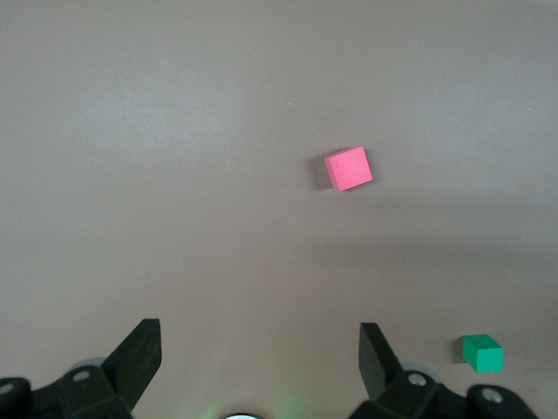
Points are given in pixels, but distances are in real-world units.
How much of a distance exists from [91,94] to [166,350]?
50.6 centimetres

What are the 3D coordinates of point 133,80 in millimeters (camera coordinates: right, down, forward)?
(-260, -233, 591)

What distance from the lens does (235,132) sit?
1.996ft

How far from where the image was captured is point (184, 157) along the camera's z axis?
0.615 m

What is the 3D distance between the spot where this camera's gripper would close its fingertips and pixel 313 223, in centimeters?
48.2

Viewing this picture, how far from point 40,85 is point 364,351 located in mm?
699

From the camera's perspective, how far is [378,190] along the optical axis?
0.630 metres

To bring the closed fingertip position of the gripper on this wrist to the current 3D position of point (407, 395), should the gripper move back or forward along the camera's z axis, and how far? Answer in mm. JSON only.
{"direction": "back", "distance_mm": 67}

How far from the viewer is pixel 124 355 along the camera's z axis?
118 mm

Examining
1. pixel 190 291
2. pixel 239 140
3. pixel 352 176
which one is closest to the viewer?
pixel 352 176

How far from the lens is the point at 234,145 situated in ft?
2.009

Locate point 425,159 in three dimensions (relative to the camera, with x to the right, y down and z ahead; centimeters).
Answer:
(26.4, -9.9, 62.1)

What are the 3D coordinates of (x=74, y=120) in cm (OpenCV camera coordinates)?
(-37.1, -16.7, 60.0)

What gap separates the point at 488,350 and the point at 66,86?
0.912 meters

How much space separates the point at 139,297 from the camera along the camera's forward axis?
2.165ft

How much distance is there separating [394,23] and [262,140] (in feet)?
0.996

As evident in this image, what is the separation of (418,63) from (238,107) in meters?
0.327

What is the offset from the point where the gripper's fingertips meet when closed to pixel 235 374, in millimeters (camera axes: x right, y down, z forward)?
(-84, 270, 527)

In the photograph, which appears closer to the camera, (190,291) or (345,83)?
(345,83)

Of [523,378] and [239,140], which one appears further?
[523,378]

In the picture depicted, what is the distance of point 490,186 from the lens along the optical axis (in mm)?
631

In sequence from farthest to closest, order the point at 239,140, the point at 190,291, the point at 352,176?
1. the point at 190,291
2. the point at 239,140
3. the point at 352,176

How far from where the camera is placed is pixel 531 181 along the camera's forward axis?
63.0cm

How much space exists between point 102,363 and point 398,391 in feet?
0.319

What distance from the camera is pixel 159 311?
0.665 m

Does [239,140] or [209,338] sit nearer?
[239,140]

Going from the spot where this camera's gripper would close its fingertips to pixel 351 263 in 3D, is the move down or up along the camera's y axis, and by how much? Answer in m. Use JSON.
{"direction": "down", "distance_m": 0.034}
